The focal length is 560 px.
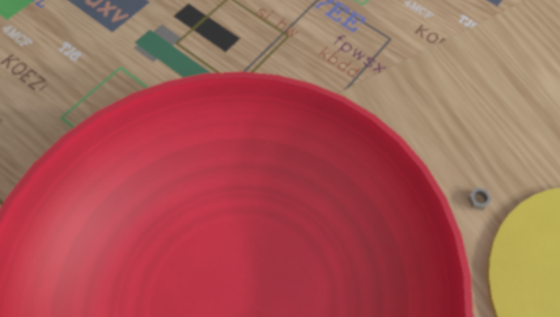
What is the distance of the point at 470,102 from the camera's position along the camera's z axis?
299 millimetres

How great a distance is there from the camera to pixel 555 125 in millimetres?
292

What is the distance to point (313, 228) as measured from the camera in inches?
10.45

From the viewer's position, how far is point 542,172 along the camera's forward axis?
280 mm

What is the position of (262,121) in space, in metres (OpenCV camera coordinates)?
(-0.007, -0.018, 0.266)

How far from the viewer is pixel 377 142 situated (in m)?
0.246

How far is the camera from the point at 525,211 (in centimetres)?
26.7

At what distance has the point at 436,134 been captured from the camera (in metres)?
0.291

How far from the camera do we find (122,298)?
0.834 feet
